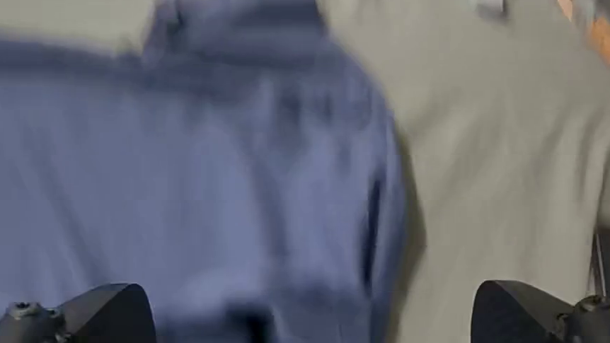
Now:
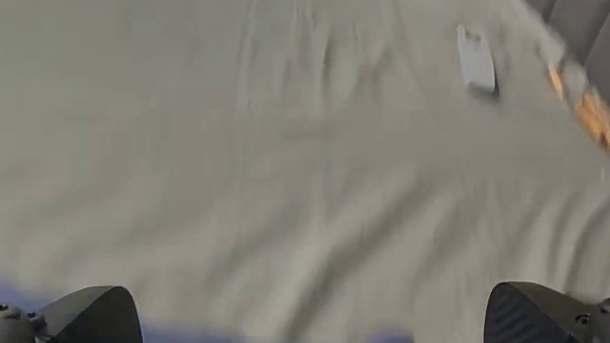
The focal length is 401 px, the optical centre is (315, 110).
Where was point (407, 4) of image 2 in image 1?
out of view
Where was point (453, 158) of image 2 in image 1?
[467, 75]
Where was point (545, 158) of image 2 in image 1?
[562, 78]
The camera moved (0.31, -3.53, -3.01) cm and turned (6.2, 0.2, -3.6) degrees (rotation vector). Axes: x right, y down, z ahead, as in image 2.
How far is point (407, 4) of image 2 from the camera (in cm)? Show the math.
Match in image 1: out of view, so can't triangulate
Depth by eye ≈ 69.5 cm
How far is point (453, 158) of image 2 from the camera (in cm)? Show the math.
Match in image 1: (467, 75)
Lens distortion: too large to triangulate
Depth by eye ≈ 42.3 cm
